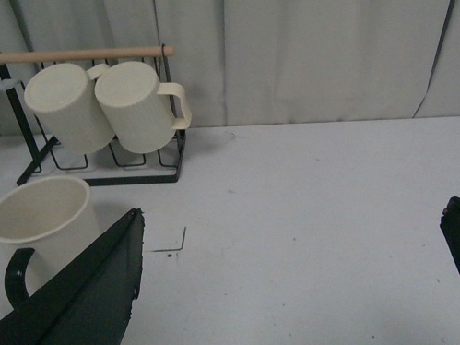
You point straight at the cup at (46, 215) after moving 235 mm left and 219 mm down.
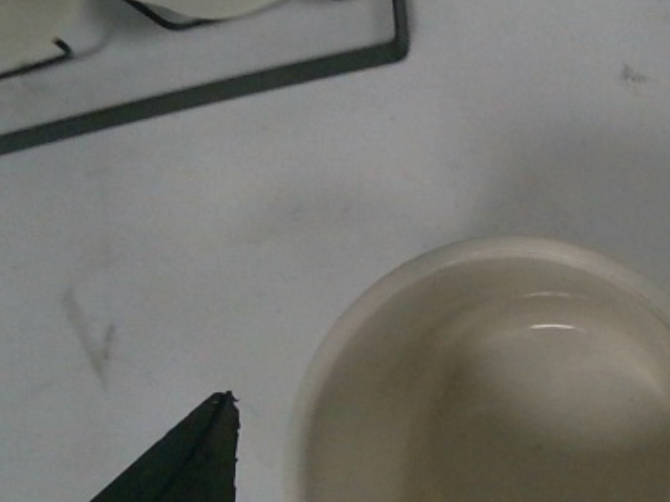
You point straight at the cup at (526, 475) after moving 17 mm right and 108 mm down.
